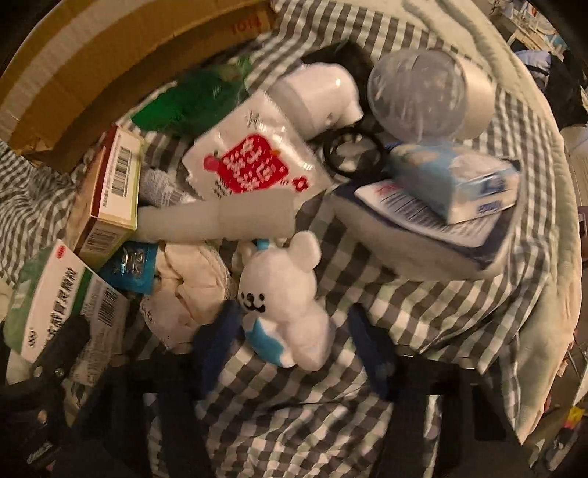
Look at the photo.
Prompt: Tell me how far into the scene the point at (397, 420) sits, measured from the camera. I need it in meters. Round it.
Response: 0.04 m

